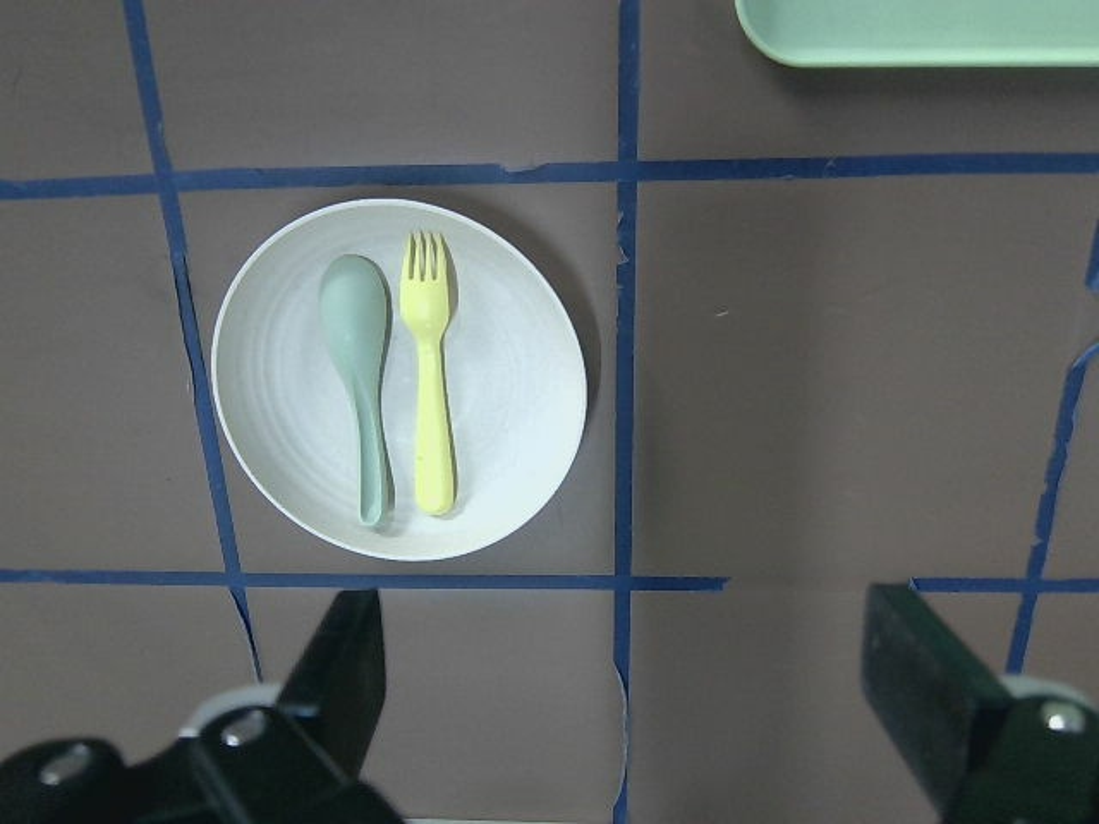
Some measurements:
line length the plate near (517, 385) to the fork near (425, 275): 7.8 centimetres
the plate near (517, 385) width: 19.6 centimetres
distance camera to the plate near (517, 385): 44.2 centimetres
